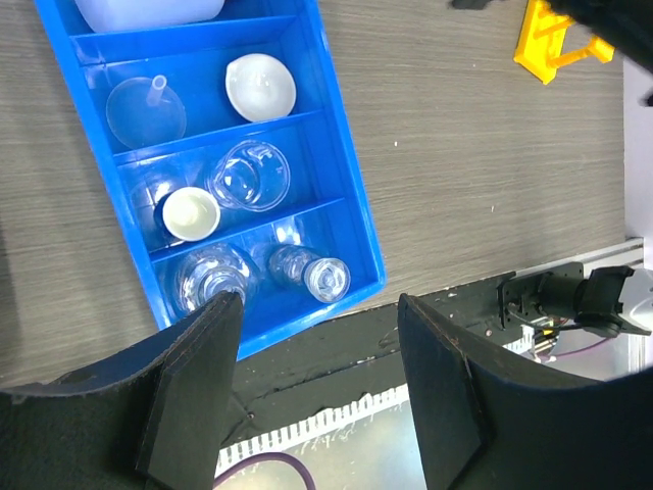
To get to the small white cup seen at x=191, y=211, must the blue plastic compartment tray seen at x=330, y=211 move right or left in the picture?
a: right b: left
-> b
Is the width of the small white cup small enough for fingers that open to 3 cm?
a: Yes b: No
-> b
